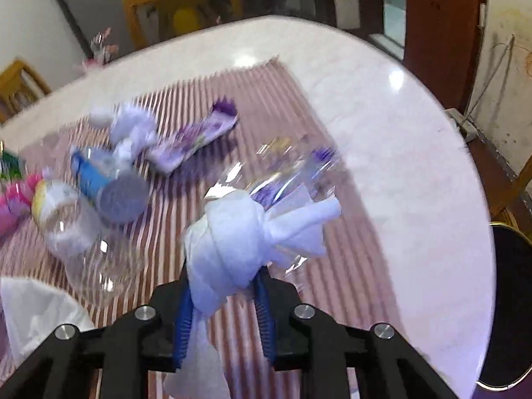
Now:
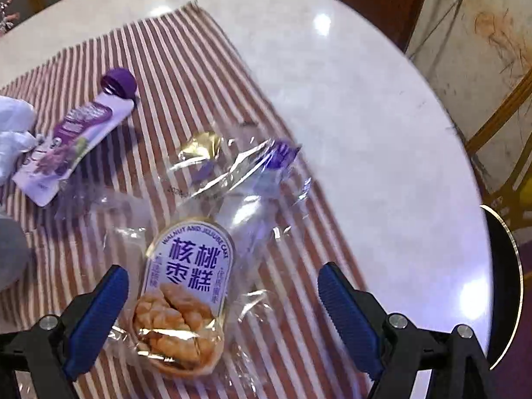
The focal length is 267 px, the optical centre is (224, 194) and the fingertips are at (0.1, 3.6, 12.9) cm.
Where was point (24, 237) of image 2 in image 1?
[146, 194]
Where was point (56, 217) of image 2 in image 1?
[173, 183]
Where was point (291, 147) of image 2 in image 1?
[330, 152]
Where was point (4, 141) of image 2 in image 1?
[135, 134]
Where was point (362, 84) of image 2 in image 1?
[395, 117]
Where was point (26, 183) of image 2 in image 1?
[158, 156]
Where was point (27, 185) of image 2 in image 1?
[159, 157]
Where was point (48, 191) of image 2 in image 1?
[174, 163]
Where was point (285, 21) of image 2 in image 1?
[343, 73]
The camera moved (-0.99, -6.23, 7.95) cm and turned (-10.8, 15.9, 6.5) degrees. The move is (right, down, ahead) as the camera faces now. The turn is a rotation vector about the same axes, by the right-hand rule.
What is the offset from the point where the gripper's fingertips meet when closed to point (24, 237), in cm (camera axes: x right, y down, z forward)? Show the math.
Same point in image 1: (146, 194)
Lens distortion: too large to triangulate
Depth ≈ 13.7 cm
Right of the camera ≈ -13.1 cm
Down from the camera ≈ 2.9 cm
From the fingertips = (right, down, depth) - fingertips = (-13.1, 2.9, 13.7) - (0.1, 3.6, 12.9) = (-13.2, -0.7, 0.8) cm
Between the fingers? no
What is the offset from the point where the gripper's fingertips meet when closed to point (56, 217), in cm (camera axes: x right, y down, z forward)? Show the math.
Same point in image 1: (173, 183)
Lens distortion: significant, but it mostly cancels in the depth
Corrected for the turn = (173, 183) rotated by (10.8, -15.9, -6.5) degrees = (83, 139)
Disparity in y = 139 - 217 = -78 px
Pixels from centre = 139 - 194 = -55 px
Depth = (focal length · move down - pixels from centre · move ahead) / disparity = (267 · (-6.23) - (-55) · 7.95) / (-78) = (-1663.41 - (-437.25)) / (-78) = -1226.16 / (-78) = 15.7 cm
Right of the camera ≈ -11.6 cm
Down from the camera ≈ 1.6 cm
From the fingertips = (right, down, depth) - fingertips = (-11.6, 1.6, 15.7) - (0.1, 3.6, 12.9) = (-11.7, -2.0, 2.8) cm
Between the fingers? no
